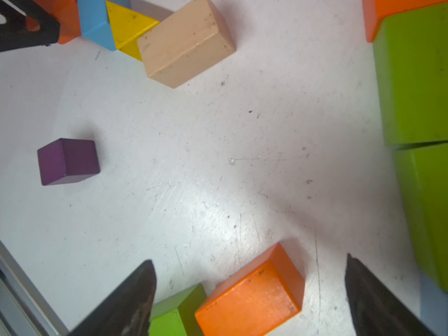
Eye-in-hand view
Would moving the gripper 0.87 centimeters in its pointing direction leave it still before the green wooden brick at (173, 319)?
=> yes
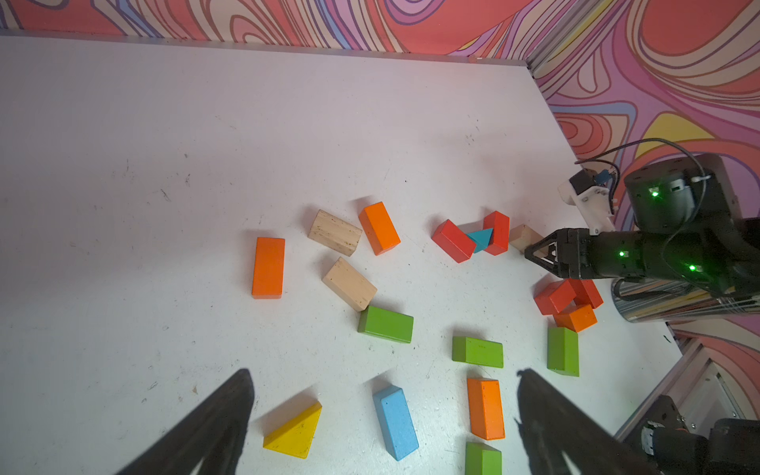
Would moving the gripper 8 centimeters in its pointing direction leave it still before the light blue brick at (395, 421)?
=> yes
